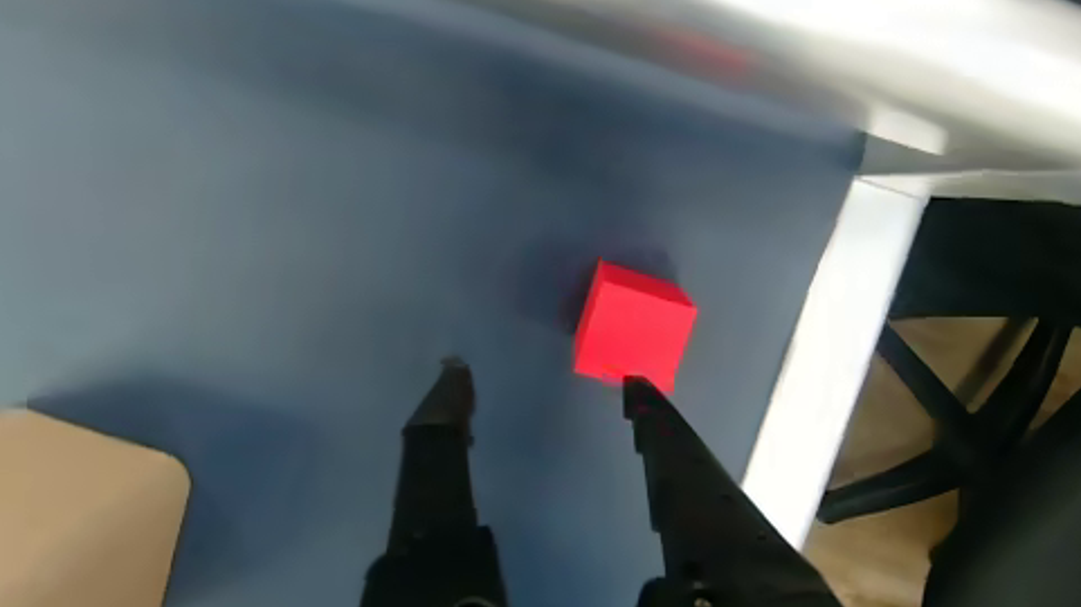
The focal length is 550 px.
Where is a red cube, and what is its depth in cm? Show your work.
Position in the image: (634, 327)
Edge pixels: (582, 315), (683, 345)
Size in pixels = √((683 - 582)² + (345 - 315)²) = 105 px
True size ≈ 3.2 cm
Depth = focal length · true size / size in pixels = 550 · 3.2 / 105 = 16.8 cm
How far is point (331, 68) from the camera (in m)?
0.19
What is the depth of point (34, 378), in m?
0.19
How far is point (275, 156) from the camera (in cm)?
19.0
